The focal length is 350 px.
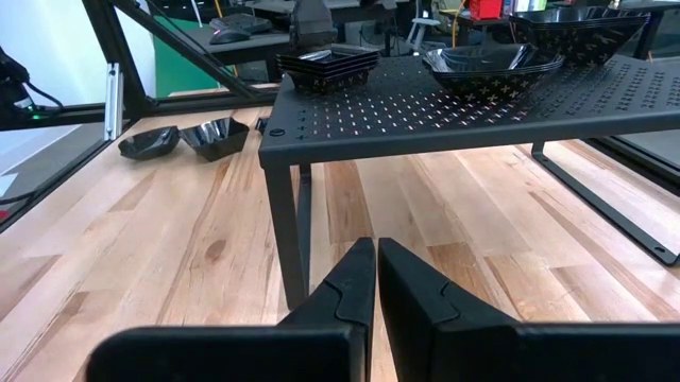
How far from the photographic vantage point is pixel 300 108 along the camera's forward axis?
249 mm

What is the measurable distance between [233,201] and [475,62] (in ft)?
0.973

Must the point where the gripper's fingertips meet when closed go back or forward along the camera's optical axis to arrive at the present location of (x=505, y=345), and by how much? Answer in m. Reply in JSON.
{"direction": "back", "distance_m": 0.072}

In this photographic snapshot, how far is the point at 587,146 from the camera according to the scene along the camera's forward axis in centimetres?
46.5

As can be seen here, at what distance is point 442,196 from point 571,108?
0.612ft

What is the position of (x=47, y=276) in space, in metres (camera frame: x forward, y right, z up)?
(0.320, -0.277, -0.079)

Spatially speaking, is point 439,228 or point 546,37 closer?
point 546,37

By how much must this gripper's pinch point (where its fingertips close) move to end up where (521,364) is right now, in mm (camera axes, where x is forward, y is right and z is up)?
(-73, 8, 0)

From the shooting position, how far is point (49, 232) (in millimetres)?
381

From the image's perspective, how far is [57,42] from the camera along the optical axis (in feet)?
3.106

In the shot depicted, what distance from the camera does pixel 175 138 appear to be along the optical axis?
0.547 meters

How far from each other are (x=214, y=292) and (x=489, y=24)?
2.787 meters

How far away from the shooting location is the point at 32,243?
0.365 metres

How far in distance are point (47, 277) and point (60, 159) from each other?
333 mm

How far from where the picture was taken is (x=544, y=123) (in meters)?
0.199

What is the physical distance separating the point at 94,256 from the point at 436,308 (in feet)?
1.270

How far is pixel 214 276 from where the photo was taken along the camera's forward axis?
307 millimetres

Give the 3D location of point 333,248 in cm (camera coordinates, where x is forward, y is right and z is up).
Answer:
(32.9, -1.1, -5.4)

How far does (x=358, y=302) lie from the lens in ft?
0.215

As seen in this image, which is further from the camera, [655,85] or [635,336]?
[655,85]

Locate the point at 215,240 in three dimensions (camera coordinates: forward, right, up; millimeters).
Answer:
(350, -131, -49)

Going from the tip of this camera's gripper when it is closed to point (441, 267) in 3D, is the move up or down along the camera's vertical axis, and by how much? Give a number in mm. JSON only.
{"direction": "down", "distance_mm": 46}

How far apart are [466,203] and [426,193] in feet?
0.149

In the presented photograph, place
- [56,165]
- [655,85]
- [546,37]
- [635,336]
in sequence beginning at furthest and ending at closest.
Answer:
1. [56,165]
2. [546,37]
3. [655,85]
4. [635,336]

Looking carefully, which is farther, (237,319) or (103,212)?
(103,212)

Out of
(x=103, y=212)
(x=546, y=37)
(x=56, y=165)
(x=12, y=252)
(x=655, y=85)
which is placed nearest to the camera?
(x=655, y=85)

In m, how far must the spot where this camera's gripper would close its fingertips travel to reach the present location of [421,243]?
0.227
